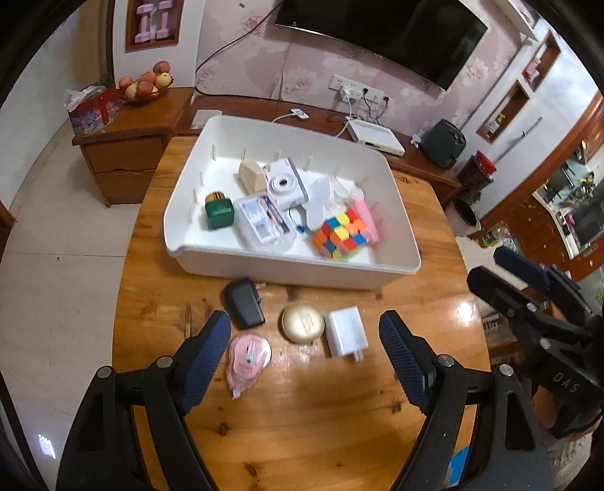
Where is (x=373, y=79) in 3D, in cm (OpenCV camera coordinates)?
(39.6, -96.1, 98.4)

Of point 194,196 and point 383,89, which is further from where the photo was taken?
point 383,89

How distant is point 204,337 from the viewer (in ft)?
0.278

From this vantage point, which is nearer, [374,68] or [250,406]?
[250,406]

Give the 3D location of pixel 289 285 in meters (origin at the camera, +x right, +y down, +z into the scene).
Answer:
(-0.017, 0.043, 0.299)

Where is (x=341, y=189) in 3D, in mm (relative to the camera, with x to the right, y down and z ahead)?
(73, -116, 417)

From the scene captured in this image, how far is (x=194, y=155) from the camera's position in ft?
0.864

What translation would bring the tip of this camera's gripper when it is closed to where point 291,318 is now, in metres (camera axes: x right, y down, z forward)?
(-0.013, 0.042, 0.133)

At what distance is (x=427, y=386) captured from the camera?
2.45 inches

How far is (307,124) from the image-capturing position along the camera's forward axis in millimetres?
1017

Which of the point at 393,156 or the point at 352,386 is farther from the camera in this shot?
the point at 393,156

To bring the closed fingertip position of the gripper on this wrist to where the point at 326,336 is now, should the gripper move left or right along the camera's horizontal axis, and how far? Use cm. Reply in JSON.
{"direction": "right", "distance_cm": 3.0}

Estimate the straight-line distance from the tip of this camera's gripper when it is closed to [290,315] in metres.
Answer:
0.141

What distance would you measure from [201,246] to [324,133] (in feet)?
3.326

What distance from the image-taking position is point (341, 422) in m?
0.228

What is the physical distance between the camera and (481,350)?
34.2 centimetres

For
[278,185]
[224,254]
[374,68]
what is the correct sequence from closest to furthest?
1. [224,254]
2. [278,185]
3. [374,68]

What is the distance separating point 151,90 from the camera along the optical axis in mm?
608

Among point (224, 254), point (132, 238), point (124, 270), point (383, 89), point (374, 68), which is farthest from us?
point (383, 89)

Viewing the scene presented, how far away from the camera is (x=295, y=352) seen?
10.24 inches

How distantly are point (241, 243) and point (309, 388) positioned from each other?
20.7 cm

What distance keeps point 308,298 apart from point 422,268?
237 millimetres

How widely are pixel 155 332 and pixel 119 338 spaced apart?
0.053 meters

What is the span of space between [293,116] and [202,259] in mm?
1063

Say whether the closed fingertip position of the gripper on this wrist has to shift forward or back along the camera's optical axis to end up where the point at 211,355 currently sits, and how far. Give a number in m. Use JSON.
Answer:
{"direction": "back", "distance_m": 0.044}

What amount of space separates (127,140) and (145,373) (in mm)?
937

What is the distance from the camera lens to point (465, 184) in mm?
1336
